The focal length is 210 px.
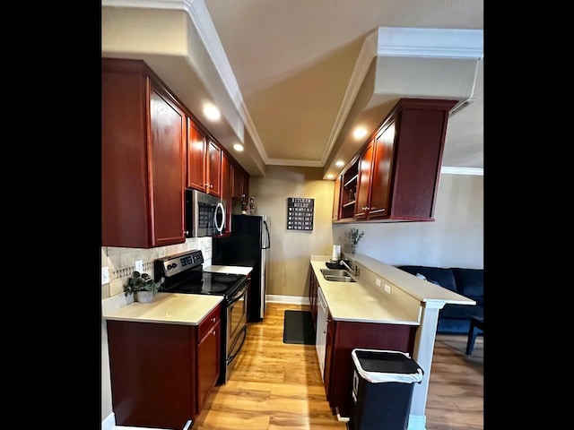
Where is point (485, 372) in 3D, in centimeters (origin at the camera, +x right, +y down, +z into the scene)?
(34, 27, 36)

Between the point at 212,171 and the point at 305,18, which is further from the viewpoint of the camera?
the point at 212,171

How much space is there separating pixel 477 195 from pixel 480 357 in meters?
2.64

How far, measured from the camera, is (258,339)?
266cm

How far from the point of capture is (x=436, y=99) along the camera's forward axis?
1.28 m

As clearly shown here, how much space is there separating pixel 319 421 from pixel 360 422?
40 cm

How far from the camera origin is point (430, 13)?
106cm

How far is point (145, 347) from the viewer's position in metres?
1.41

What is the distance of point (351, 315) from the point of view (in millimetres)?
1597

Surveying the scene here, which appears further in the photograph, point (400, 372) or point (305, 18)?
point (400, 372)

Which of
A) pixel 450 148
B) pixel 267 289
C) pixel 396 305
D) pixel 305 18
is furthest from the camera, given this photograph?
pixel 267 289

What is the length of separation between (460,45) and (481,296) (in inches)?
152

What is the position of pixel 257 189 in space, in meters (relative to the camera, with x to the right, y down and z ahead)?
(-0.54, -0.48, 3.94)

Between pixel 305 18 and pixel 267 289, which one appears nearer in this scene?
pixel 305 18

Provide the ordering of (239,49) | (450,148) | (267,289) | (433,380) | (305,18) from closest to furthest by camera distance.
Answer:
(305,18) < (239,49) < (433,380) < (450,148) < (267,289)

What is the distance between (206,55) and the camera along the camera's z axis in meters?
1.21

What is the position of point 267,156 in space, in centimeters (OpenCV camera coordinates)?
(-33, -102, 365)

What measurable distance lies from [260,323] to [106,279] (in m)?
2.20

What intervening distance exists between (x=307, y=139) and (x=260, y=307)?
2.46m

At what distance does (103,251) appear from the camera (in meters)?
1.40

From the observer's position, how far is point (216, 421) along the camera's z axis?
5.31 feet

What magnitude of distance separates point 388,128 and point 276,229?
8.91 ft

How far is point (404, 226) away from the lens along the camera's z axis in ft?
12.6
